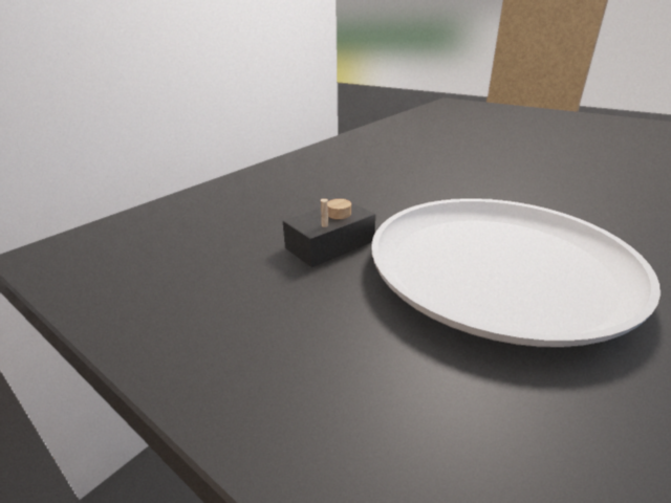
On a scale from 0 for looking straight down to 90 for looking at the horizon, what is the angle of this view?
about 60 degrees
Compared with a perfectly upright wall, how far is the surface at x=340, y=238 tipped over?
about 0 degrees
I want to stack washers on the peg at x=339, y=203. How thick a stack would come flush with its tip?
about 9 mm
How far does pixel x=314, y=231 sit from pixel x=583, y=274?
about 192 mm
